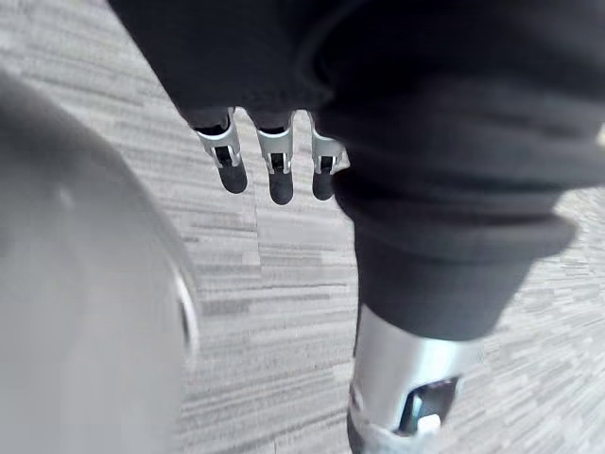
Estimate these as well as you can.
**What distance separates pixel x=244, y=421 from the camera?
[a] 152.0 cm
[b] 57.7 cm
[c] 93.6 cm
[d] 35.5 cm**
[b] 57.7 cm

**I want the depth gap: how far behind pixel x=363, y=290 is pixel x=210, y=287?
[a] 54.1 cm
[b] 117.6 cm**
[a] 54.1 cm

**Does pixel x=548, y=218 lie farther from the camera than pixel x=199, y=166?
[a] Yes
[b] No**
[b] No

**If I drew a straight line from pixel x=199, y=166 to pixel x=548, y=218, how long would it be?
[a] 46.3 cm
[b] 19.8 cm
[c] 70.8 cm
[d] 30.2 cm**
[c] 70.8 cm

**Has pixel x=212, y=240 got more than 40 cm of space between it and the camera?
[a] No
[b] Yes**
[b] Yes

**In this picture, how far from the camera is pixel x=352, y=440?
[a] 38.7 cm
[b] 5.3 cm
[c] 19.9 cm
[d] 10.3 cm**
[d] 10.3 cm

